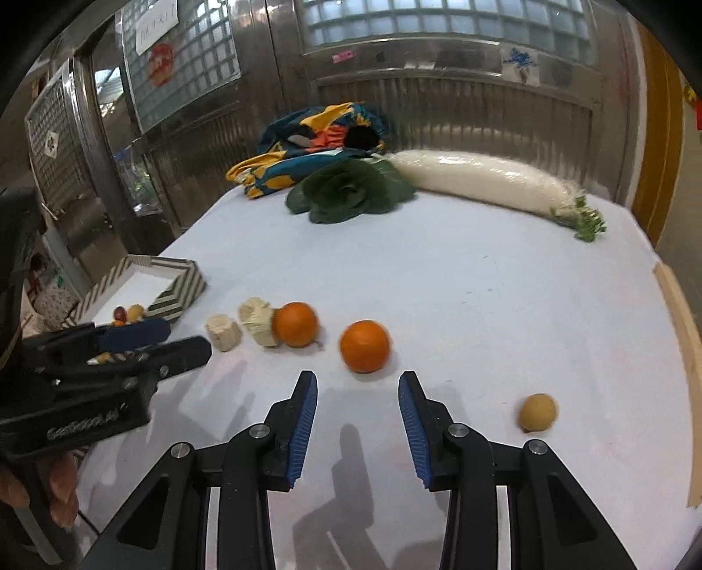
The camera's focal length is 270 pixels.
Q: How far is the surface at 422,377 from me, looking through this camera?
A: approx. 17.0 cm
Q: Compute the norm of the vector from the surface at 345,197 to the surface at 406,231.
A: approx. 11.1 cm
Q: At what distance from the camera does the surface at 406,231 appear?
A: approx. 29.4 cm
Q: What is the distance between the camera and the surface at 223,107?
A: approx. 53.7 cm
